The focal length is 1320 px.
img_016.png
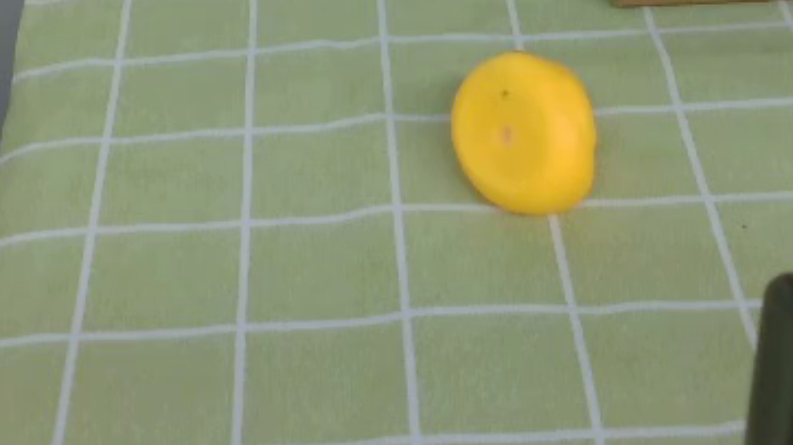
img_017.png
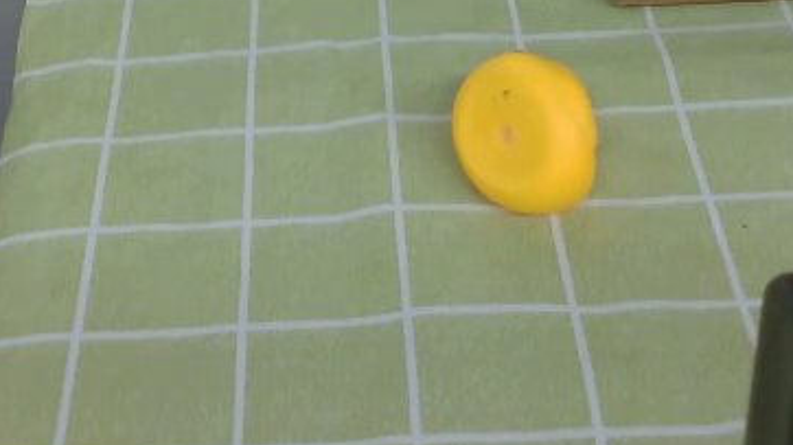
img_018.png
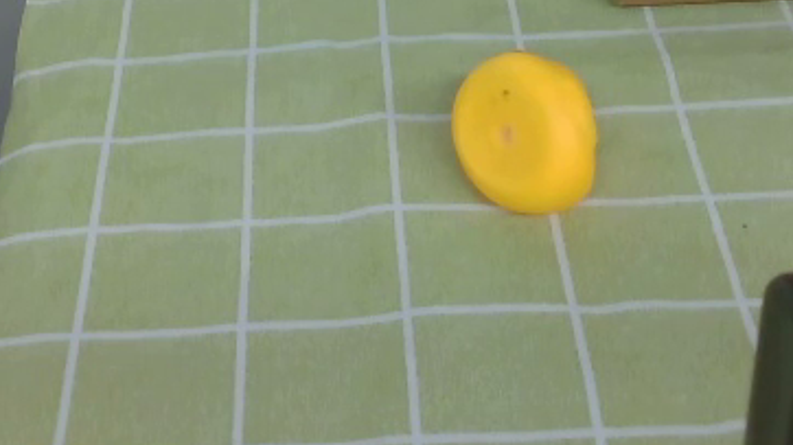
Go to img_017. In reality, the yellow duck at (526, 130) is 1.7 inches wide.
